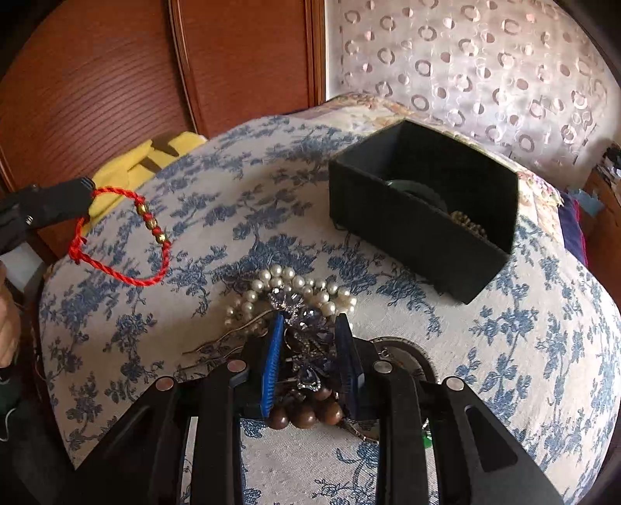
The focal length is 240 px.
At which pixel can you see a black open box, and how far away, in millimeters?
[419, 229], 131 millimeters

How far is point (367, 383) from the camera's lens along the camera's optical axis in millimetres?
73

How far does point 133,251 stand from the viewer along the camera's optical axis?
18.8cm

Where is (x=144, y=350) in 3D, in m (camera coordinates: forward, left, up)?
(0.132, 0.117, -0.063)

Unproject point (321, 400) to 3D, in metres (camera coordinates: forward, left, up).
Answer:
(0.103, -0.006, -0.068)

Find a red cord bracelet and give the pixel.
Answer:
(128, 237)

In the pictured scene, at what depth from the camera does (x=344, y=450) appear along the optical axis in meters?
0.097

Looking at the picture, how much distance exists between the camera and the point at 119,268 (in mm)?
176

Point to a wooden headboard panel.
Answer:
[117, 78]

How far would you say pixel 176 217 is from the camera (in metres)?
0.209

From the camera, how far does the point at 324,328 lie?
11.9 cm

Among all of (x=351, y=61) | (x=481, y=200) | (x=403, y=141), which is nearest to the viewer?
(x=481, y=200)

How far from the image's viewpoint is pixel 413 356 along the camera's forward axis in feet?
0.378

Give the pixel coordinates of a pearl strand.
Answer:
(299, 288)

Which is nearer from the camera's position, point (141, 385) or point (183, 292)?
point (141, 385)

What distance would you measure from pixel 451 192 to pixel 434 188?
19 millimetres

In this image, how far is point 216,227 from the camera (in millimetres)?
196

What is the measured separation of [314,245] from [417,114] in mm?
1319

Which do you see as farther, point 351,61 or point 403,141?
point 351,61

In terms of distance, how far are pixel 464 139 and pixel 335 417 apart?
1299 millimetres

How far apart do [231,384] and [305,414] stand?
54mm
